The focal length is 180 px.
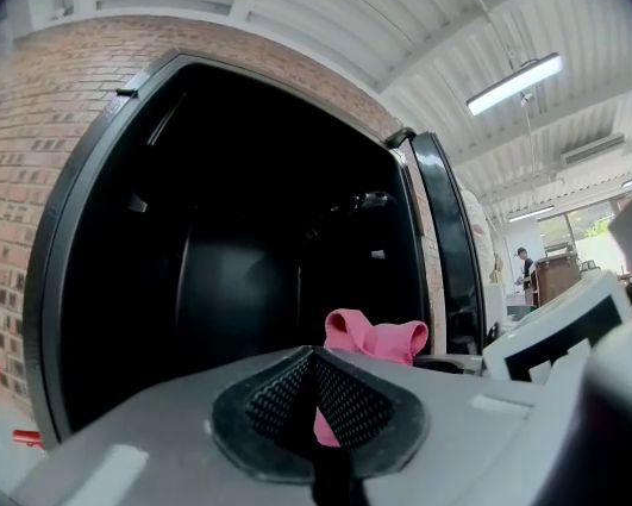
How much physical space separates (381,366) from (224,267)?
0.384m

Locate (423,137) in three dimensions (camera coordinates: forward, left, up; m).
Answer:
(0.241, -0.174, 0.189)

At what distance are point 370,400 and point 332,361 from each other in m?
0.031

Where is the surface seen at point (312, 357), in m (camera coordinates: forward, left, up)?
(0.097, 0.002, -0.062)

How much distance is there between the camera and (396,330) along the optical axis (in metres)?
0.136

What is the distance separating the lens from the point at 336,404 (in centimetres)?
7.9

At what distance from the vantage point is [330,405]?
3.29 inches

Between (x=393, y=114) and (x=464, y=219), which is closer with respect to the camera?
(x=464, y=219)

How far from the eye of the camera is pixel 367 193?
265mm

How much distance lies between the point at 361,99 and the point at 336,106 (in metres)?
1.371

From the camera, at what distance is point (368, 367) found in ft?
0.258

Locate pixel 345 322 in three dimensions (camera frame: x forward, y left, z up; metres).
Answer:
(0.142, -0.025, -0.057)

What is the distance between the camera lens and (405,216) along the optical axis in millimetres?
242

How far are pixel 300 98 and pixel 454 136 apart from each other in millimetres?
2925

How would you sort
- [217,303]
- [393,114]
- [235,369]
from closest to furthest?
[235,369] < [217,303] < [393,114]

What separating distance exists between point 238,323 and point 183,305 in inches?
4.88

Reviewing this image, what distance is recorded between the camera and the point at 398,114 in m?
1.520

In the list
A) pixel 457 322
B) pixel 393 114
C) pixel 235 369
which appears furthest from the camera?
pixel 393 114

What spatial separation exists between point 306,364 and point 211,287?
341 mm

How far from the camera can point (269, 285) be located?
42.4 centimetres

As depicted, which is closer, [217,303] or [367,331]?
[367,331]

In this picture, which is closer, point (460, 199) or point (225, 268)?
point (460, 199)

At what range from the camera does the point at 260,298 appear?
15.92 inches
